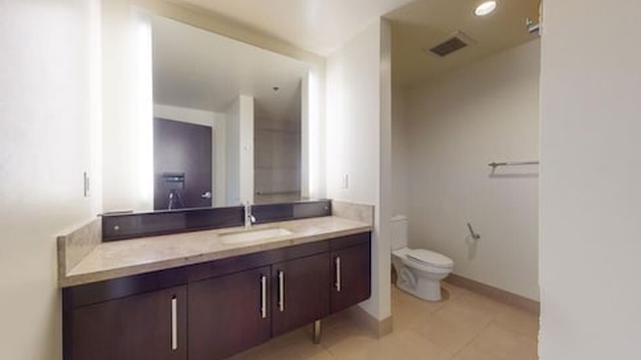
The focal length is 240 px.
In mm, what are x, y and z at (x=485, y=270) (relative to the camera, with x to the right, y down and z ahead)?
(1606, 887, 2413)

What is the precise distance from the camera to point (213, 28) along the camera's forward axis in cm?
168

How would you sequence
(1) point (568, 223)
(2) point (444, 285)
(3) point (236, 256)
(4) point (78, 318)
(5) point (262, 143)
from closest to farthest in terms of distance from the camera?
(1) point (568, 223) < (4) point (78, 318) < (3) point (236, 256) < (5) point (262, 143) < (2) point (444, 285)

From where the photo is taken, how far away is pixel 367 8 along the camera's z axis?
5.45 ft

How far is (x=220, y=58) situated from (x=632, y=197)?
2074 mm

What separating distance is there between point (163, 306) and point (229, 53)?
166 cm

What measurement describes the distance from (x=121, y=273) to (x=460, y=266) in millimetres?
2838

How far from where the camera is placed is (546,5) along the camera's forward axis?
602 millimetres

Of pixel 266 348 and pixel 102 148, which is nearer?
pixel 102 148

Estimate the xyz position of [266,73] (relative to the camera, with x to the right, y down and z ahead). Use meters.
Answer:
(-0.45, -0.88, 2.00)

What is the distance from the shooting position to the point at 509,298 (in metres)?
2.25

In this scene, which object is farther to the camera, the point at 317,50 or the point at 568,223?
the point at 317,50

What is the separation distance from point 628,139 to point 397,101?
2687 mm

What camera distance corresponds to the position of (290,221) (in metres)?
1.97

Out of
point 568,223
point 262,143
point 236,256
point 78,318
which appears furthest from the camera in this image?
point 262,143

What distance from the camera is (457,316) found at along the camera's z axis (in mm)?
2038

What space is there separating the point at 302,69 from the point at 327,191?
1111mm

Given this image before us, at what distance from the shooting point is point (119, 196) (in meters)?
1.42

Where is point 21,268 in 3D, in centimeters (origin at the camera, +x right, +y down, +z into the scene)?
(-80, 24, 63)

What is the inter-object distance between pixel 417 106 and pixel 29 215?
320cm

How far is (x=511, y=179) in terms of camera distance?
2.26m

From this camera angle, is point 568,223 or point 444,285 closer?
point 568,223

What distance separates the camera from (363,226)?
5.91ft
